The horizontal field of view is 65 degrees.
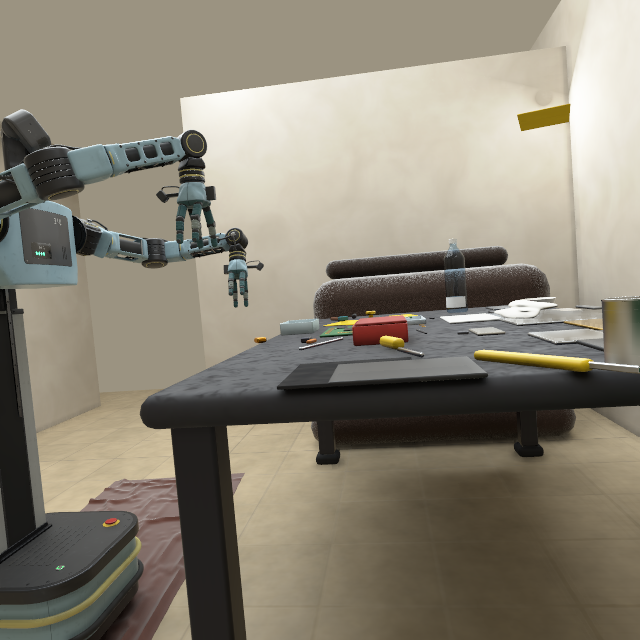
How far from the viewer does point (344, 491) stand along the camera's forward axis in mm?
2229

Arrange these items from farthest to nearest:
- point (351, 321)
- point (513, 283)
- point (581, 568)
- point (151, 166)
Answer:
point (513, 283)
point (351, 321)
point (581, 568)
point (151, 166)

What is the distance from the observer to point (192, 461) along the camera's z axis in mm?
875

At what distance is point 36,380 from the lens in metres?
3.831

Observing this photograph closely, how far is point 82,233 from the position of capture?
4.952ft

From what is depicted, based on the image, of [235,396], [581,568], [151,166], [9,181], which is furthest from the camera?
[581,568]

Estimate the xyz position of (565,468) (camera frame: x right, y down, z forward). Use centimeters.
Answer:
(110.9, 67.1, 228.4)

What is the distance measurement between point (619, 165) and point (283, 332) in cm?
203.9

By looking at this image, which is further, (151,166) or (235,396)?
(151,166)

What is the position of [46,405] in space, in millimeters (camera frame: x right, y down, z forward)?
(-2120, 663, 3921)

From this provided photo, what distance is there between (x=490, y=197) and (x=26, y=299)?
11.185ft

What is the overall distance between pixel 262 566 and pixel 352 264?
6.116 feet

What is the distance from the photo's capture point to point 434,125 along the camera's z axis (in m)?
3.318

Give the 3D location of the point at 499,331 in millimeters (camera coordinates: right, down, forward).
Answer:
(457, 29, 1288)

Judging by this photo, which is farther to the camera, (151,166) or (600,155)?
(600,155)

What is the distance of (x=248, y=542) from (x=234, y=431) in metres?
1.576

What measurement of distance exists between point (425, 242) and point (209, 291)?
1.533 meters

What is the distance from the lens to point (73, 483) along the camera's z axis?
2.620 m

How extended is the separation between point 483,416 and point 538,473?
0.490m

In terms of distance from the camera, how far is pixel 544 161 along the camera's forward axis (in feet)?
10.663

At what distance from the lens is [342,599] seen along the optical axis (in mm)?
1455

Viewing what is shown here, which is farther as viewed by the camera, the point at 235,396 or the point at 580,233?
the point at 580,233

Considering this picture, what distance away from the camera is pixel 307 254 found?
3.477 meters
